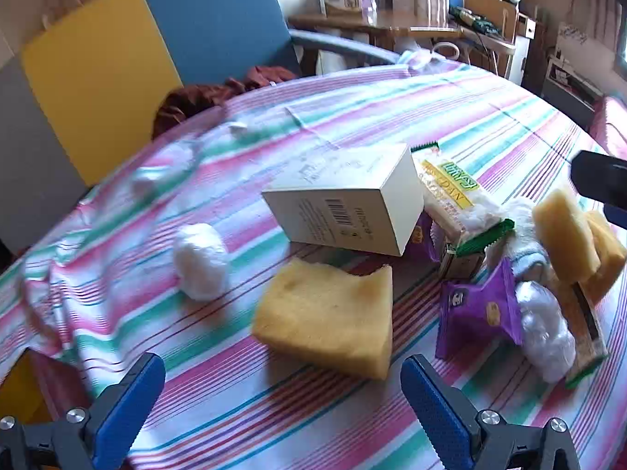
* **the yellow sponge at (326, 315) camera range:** 14 centimetres
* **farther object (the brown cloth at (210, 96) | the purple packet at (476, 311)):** the brown cloth
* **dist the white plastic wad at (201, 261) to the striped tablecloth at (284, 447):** 13 centimetres
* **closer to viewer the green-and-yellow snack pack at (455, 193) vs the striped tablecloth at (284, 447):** the striped tablecloth
